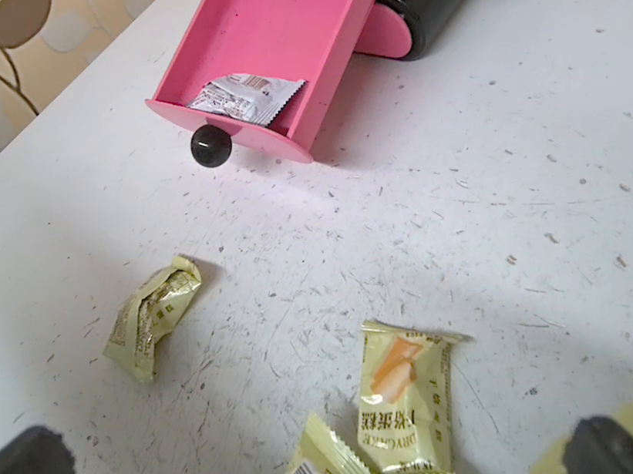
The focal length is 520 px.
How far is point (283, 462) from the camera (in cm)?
26.8
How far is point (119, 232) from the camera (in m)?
0.45
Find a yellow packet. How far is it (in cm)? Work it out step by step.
Pixel: (405, 359)
Endpoints: (359, 404), (451, 405)
Span in pixels = √((451 - 359)² + (405 - 404)²) = 92 px
Physical span ≈ 4.4 cm
Distance = focal length × physical span / span in pixels = 520 × 4.4 / 92 = 24.9 cm
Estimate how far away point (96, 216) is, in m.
0.48
